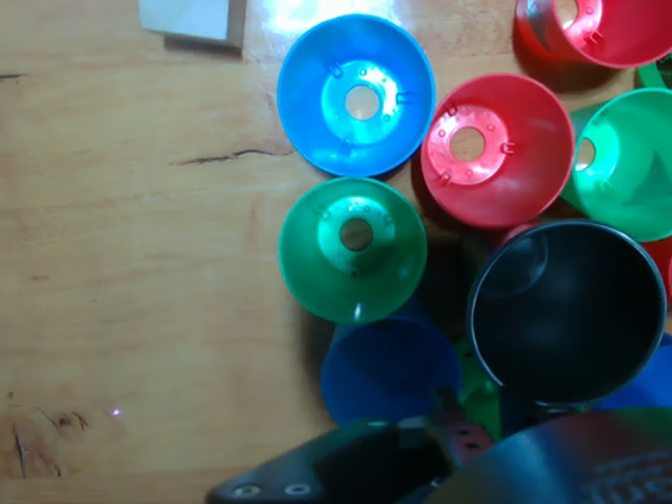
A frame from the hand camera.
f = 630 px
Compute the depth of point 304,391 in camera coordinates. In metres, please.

0.443 metres

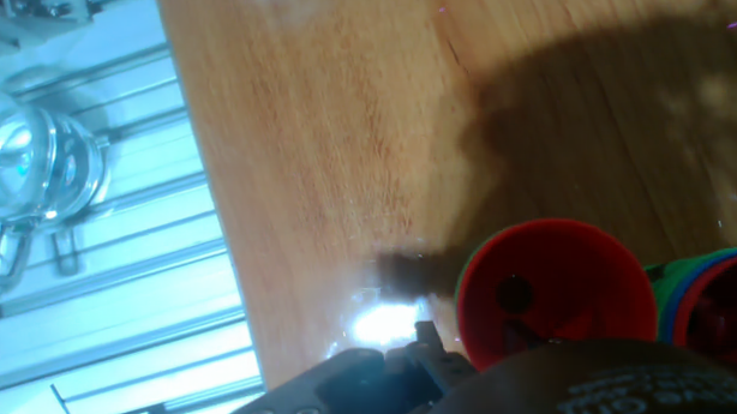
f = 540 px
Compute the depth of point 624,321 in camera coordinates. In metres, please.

0.234 metres

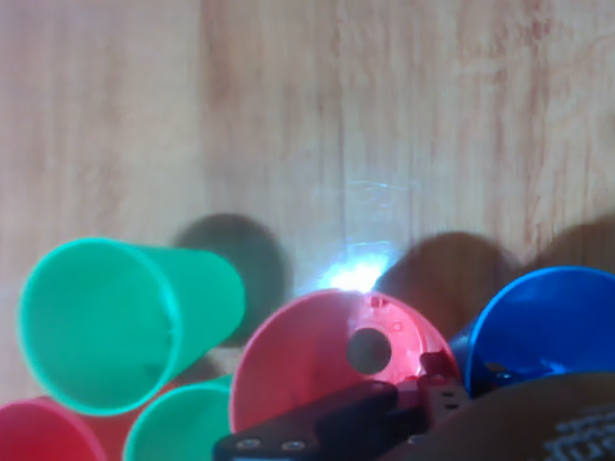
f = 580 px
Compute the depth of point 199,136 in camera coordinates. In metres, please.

0.339 metres

